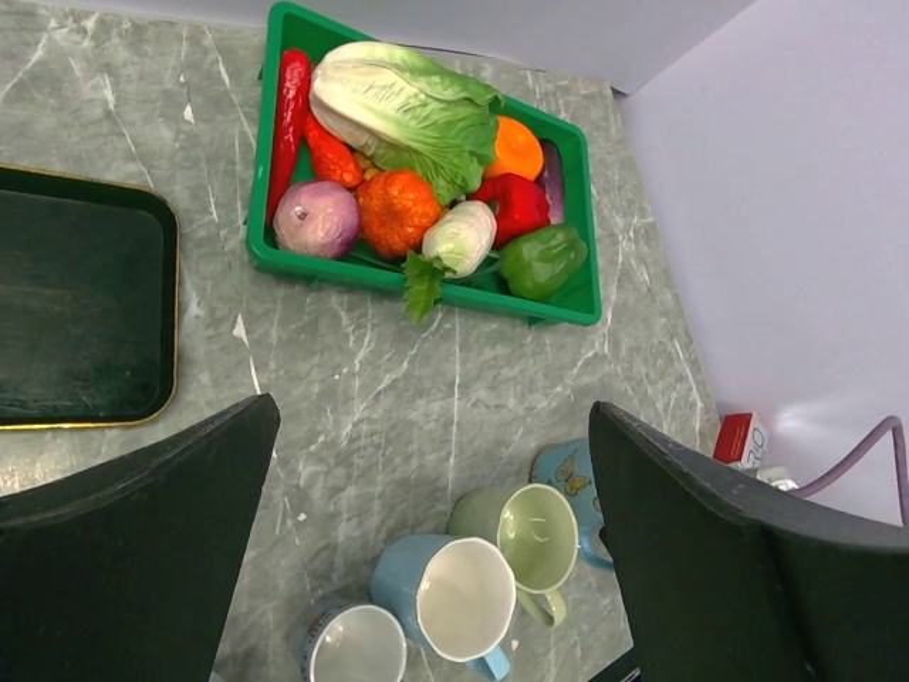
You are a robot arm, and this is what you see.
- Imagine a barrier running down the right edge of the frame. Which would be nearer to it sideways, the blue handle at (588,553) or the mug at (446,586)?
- the blue handle
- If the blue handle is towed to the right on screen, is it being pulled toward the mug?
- no
